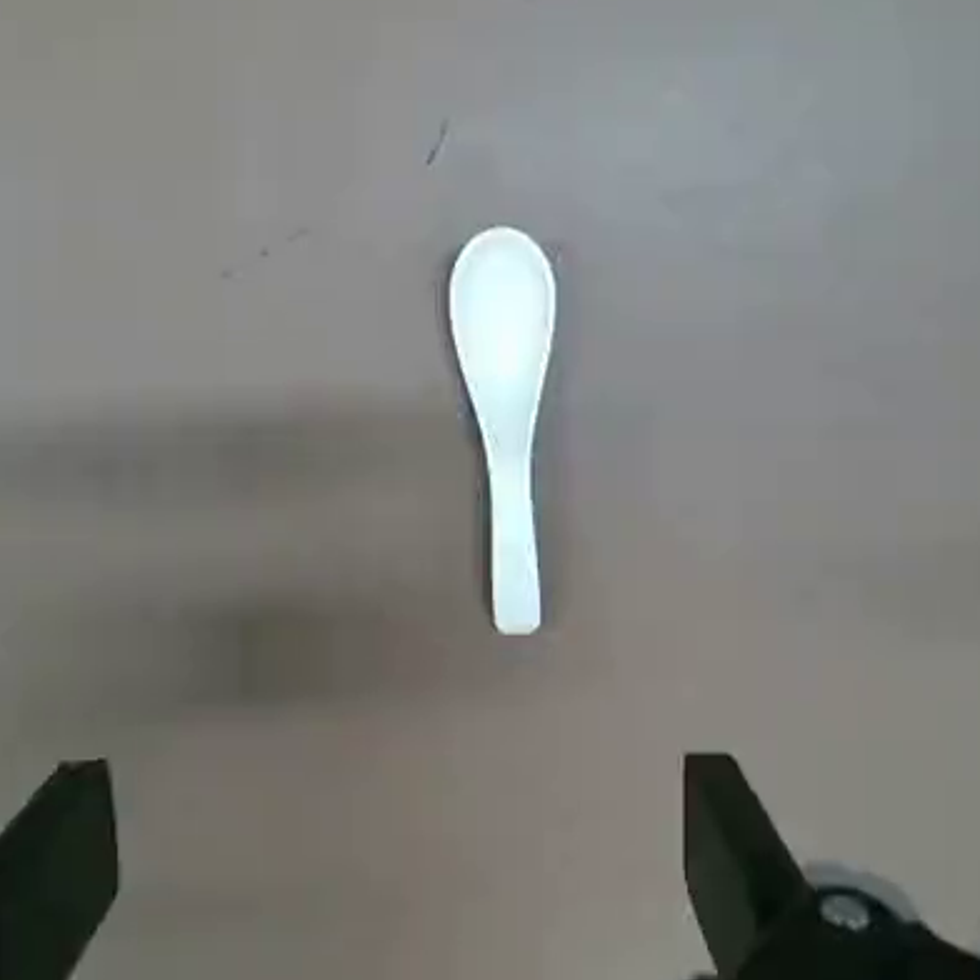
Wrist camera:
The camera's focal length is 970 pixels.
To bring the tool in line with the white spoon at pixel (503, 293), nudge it right.
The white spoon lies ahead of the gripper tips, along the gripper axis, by 0.188 meters.
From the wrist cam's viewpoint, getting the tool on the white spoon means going up.
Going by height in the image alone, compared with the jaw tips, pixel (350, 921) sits lower.
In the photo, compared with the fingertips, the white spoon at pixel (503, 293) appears higher.
